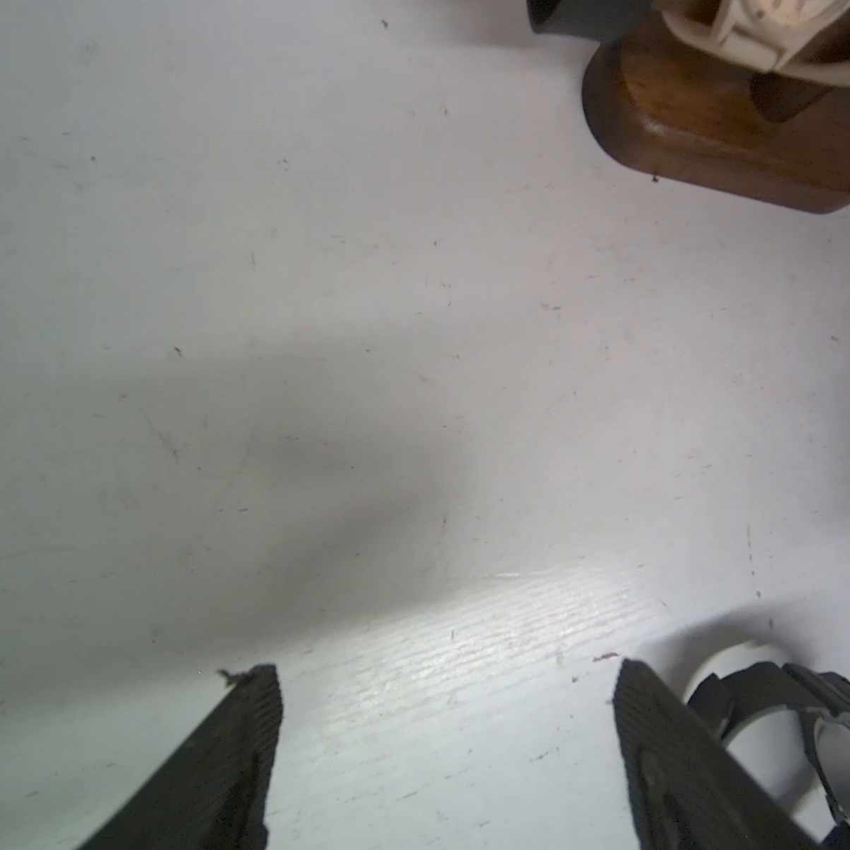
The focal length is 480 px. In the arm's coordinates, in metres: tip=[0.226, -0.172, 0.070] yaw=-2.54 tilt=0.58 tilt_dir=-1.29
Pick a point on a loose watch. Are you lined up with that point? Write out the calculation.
Loose watch: pixel (846, 759)
Where the gripper would land: (412, 599)
Error right in the picture ≈ 0.144 m
Error up in the picture ≈ -0.052 m
Picture right, in the arm's axes = (cos(yaw), sin(yaw)) = (cos(-2.54), sin(-2.54)) = (-0.824, -0.566)
Picture up, in the arm's axes = (-sin(yaw), cos(yaw)) = (0.566, -0.824)
Move = error right × picture right + error up × picture up = 0.144 × (-0.824, -0.566) + (-0.052) × (0.566, -0.824) = (-0.148, -0.039) m
New position = tip + move = (0.226, -0.172) + (-0.148, -0.039) = (0.078, -0.211) m
Length of the move = √((-0.148)² + (-0.039)²) = 0.153 m
Lined up (within 0.02 m)? 0.153 ≥ 0.02, so no
